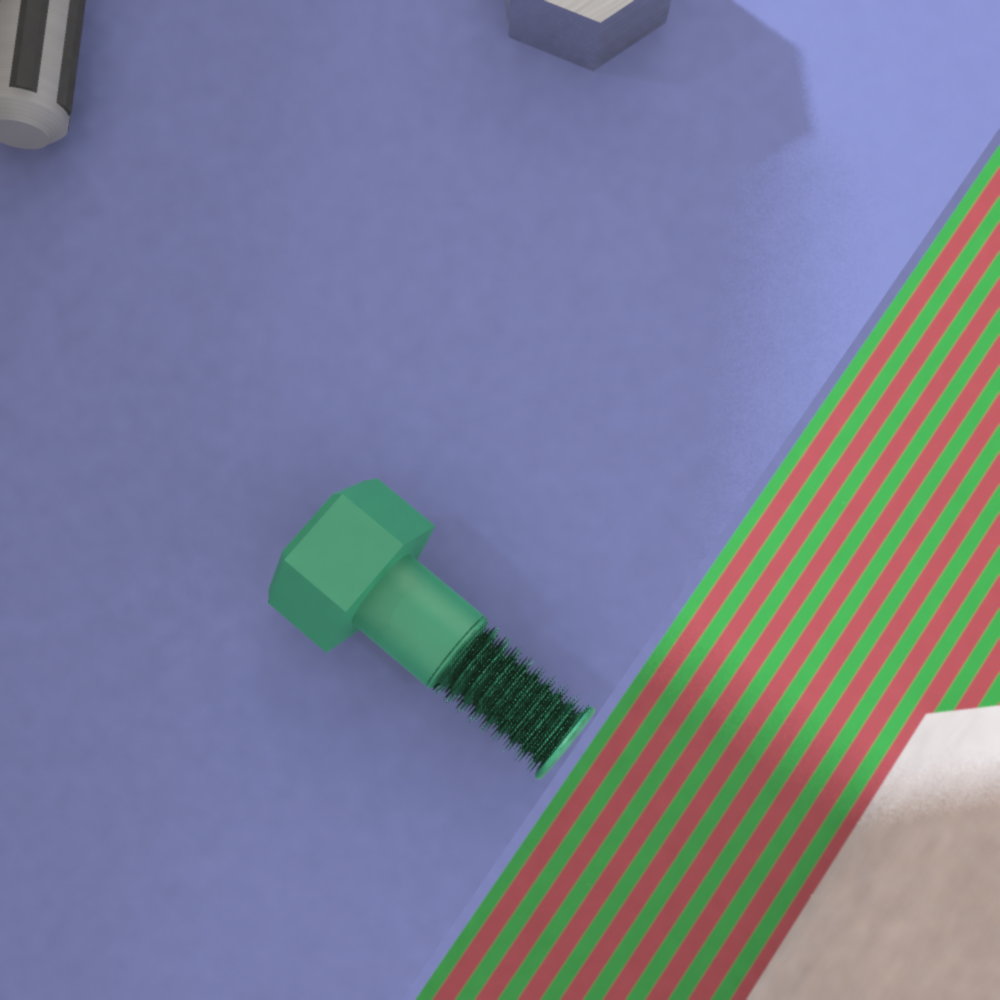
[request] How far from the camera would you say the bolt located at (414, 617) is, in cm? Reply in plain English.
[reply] The depth is 20.6 centimeters.
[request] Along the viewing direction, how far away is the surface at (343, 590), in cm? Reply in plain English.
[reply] Estimated at 20.2 centimeters.
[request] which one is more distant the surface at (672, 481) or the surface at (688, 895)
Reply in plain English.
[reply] It would be the surface at (688, 895).
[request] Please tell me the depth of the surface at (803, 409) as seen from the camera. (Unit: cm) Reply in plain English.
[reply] I'd estimate 23.5 centimeters.
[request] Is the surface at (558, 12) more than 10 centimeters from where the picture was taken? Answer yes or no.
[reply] Yes
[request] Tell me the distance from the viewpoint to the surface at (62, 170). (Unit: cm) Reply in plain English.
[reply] Looks like 24.4 centimeters.
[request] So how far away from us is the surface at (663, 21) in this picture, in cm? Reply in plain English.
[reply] 25.0 centimeters or so.
